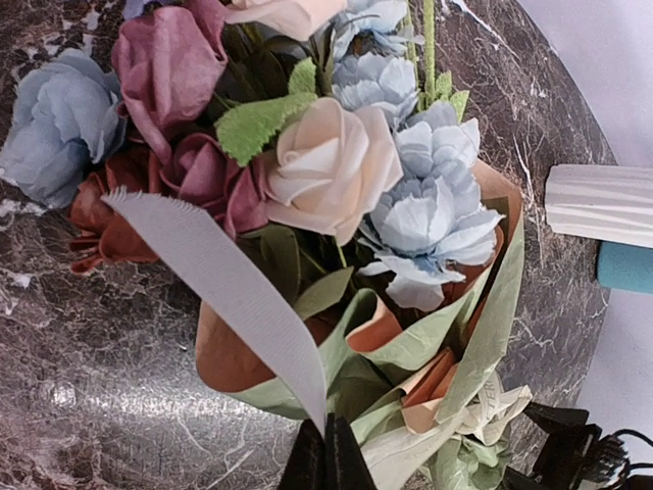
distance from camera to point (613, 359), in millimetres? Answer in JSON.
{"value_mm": 627}
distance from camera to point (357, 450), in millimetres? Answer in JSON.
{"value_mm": 71}
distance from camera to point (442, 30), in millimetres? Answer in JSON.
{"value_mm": 220}
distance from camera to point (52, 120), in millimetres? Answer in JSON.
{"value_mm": 108}
